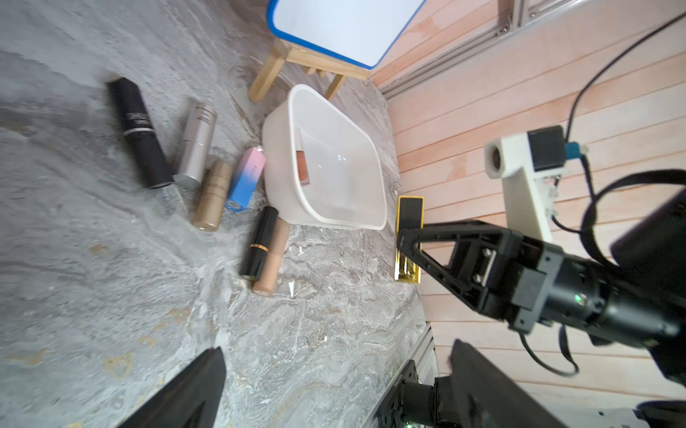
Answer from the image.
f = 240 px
- How far ahead of the fingertips, in the direction they point, is the storage box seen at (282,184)? Reply in plain English.
- 0.186 metres from the fingertips.
- How far laterally do the gripper fingers have to travel to be aligned with the storage box? Reply in plain English.
- 0.059 metres to the left, approximately.
